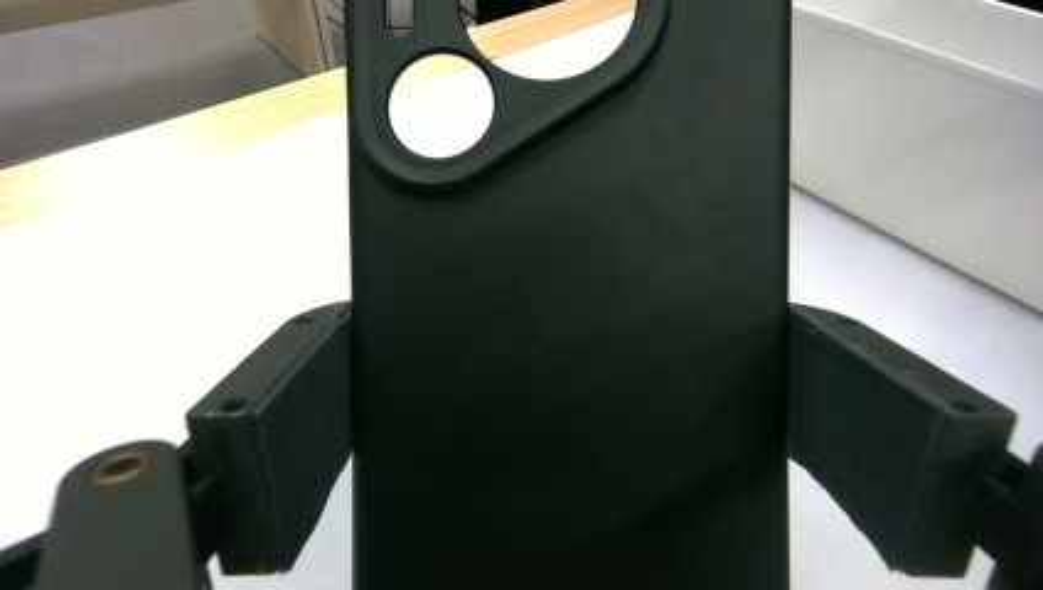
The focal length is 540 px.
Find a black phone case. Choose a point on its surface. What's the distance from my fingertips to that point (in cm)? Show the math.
Where the fingertips would meet: pixel (567, 331), depth ≈ 11.4 cm
Black phone case: pixel (569, 251), depth ≈ 8.4 cm
Forward = object depth - fingertip depth = 8.4 - 11.4 = -3.0 cm
Right of the fingertips ≈ -0.2 cm
Down from the fingertips ≈ -1.4 cm
Distance = √(forward² + right² + down²) = √((-3.0)² + (-0.2)² + (-1.4)²) = 3.3 cm
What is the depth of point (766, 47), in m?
0.083
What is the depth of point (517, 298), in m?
0.085
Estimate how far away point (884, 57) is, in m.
0.253
